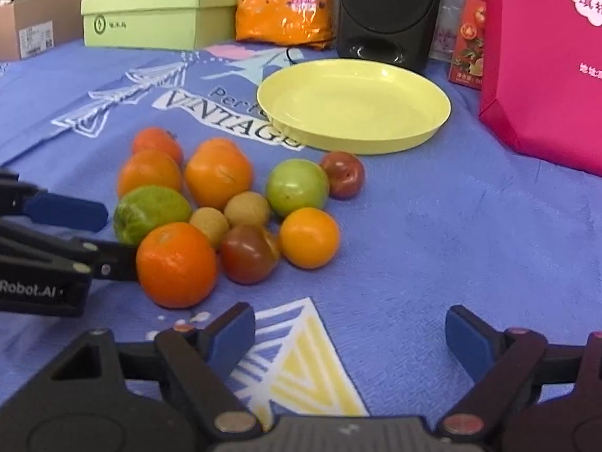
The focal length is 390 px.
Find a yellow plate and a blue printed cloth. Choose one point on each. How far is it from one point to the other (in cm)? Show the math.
Yellow plate: at (331, 105), depth ≈ 37.2 cm
Blue printed cloth: at (563, 253), depth ≈ 23.7 cm
Difference across the image ≈ 21.2 cm
Depth difference = 37.2 − 23.7 = 13.5 cm
Total distance = √(difference across the image² + depth difference²) = √(21.2² + 13.5²) = 25.1 cm
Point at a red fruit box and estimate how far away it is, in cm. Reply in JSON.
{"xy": [467, 59], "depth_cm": 43.5}
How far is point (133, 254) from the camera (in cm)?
16.4
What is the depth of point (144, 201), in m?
0.186
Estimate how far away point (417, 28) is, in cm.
42.2
